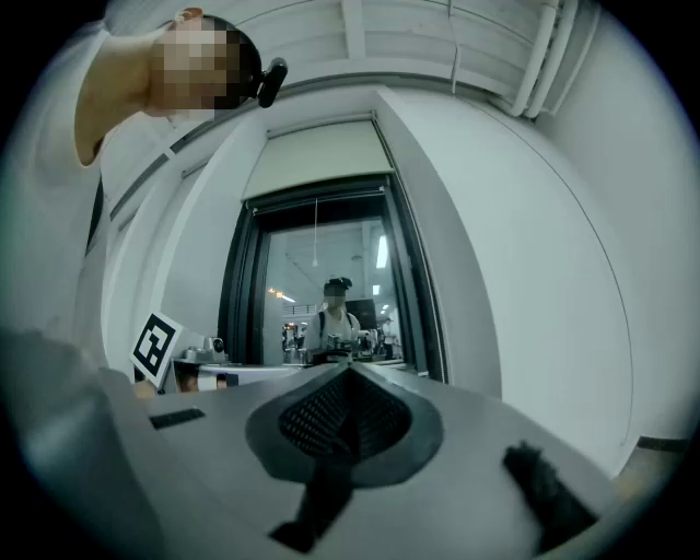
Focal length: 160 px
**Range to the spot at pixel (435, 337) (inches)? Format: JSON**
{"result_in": 17.6}

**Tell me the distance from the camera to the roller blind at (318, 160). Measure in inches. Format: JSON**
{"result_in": 28.7}

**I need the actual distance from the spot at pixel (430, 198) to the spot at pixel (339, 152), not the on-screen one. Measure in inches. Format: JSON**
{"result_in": 23.5}

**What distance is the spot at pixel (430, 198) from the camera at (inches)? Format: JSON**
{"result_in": 17.4}

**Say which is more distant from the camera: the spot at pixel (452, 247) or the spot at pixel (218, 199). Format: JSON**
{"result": "spot at pixel (218, 199)"}

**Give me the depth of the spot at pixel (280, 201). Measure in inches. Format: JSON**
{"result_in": 27.5}

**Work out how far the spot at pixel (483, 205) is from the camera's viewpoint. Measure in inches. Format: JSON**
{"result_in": 11.5}

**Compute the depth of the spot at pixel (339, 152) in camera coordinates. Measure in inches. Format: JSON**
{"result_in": 29.1}

